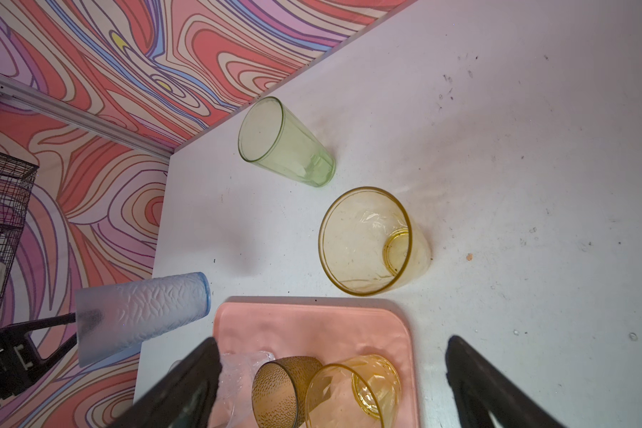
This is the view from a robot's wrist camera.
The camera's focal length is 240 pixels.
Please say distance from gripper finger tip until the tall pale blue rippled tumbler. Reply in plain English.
The separation between the fingertips and the tall pale blue rippled tumbler measures 0.324 m.

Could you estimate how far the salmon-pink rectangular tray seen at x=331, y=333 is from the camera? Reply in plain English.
The distance between the lens and the salmon-pink rectangular tray is 0.339 m.

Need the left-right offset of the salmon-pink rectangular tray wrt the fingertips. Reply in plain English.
The horizontal offset in the image from the tool tip to the salmon-pink rectangular tray is 0.007 m right.

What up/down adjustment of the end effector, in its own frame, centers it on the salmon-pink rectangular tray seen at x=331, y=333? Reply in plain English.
In the gripper's own frame, the vertical correction needed to align with the salmon-pink rectangular tray seen at x=331, y=333 is 0.208 m down.

